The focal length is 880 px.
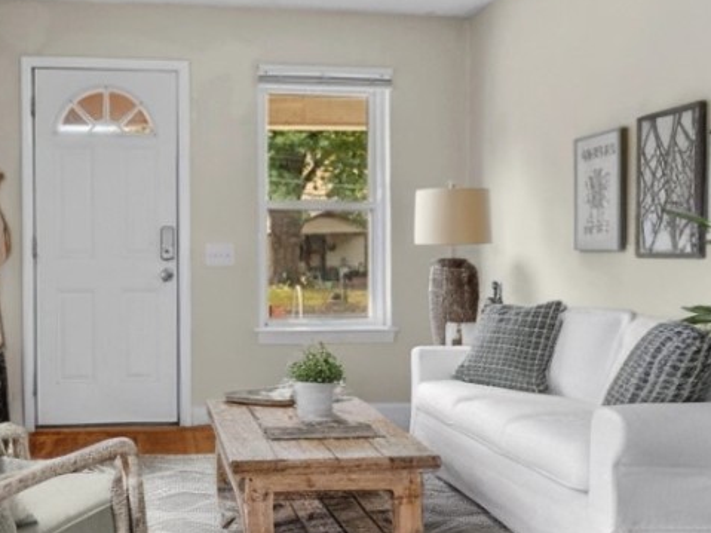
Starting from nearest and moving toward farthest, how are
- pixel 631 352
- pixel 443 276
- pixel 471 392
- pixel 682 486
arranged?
1. pixel 682 486
2. pixel 631 352
3. pixel 471 392
4. pixel 443 276

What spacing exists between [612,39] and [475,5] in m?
1.52

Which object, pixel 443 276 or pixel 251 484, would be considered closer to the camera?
pixel 251 484

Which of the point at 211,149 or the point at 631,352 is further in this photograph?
the point at 211,149

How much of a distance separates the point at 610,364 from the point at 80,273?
3000 millimetres

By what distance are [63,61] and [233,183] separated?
4.06ft

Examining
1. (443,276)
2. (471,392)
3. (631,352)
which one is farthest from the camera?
(443,276)

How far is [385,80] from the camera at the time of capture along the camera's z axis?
18.0ft

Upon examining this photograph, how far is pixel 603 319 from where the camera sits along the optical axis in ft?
12.5

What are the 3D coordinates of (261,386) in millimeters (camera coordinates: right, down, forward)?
(-583, 729, 5327)

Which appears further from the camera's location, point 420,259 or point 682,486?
point 420,259

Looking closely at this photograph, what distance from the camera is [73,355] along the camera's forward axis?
16.6 ft

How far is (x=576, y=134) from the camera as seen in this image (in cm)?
436

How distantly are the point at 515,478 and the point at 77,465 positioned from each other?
5.82 ft

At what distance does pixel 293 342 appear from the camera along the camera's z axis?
5.35m

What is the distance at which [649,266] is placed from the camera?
379 centimetres

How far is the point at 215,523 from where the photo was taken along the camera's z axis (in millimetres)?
3390

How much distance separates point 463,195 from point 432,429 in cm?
133

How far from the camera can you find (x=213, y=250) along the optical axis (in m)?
5.24

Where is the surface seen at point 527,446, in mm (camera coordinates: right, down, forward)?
(577, 614, 3126)

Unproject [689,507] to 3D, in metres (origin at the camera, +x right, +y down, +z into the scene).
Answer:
(0.96, 0.70, 2.73)

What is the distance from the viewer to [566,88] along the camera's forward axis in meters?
4.45

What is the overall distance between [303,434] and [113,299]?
244 cm
